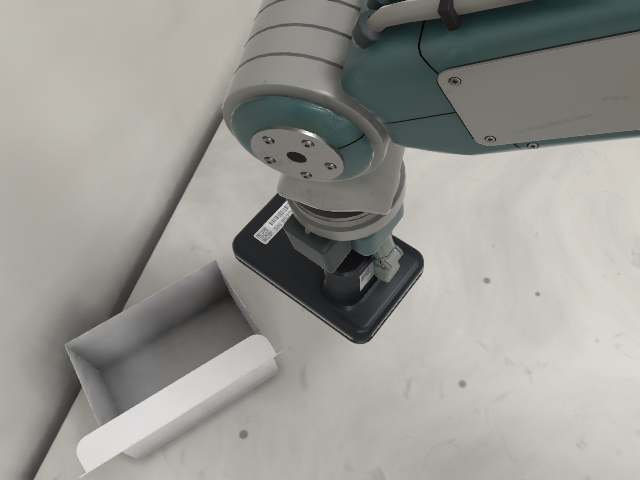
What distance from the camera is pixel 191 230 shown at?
2.171 feet

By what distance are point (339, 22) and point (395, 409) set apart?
0.412 metres

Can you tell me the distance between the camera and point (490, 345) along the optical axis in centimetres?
57.7

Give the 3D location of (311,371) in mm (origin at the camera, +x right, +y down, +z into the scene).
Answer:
(-8, 129, 574)

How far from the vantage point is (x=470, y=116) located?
0.672ft

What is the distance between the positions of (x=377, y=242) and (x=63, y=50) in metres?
0.295

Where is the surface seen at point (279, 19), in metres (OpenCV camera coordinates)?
(-0.016, -0.086, 0.230)

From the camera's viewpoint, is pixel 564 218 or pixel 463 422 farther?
pixel 564 218

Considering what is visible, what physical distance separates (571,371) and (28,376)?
498 mm

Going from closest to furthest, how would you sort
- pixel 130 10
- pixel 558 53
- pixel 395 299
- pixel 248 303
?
pixel 558 53, pixel 395 299, pixel 130 10, pixel 248 303

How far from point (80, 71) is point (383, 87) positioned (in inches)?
14.28

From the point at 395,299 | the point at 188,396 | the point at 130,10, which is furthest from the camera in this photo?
the point at 130,10

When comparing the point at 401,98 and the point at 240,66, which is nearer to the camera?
the point at 401,98

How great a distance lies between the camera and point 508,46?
0.172 metres

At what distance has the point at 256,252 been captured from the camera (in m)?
0.470

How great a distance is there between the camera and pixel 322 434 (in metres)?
0.544

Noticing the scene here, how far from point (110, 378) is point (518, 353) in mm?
402

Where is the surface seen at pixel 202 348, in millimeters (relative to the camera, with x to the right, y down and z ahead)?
(-118, 109, 591)

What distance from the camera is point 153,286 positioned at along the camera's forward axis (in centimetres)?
63.0

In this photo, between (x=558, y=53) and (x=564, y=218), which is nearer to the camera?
(x=558, y=53)

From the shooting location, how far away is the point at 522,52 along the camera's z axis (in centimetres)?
17.2

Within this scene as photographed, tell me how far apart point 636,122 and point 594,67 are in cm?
3.0

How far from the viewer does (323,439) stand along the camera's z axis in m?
0.542
